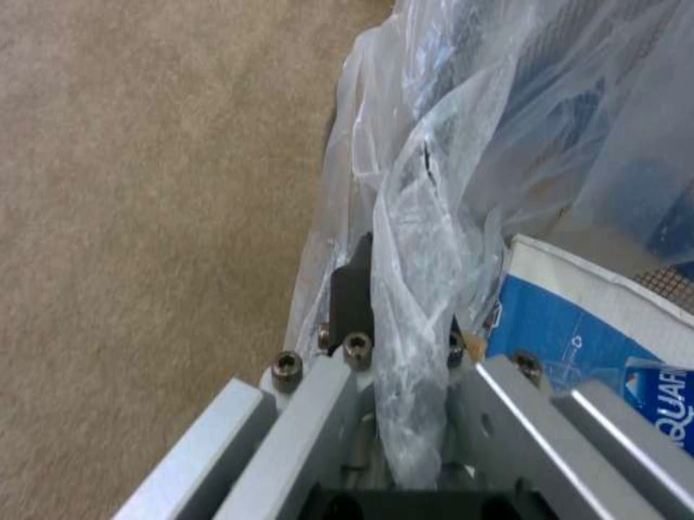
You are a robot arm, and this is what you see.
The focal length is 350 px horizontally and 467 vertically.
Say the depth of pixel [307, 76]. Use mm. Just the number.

558

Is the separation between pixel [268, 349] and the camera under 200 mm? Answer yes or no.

No

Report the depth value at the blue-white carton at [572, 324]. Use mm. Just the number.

213

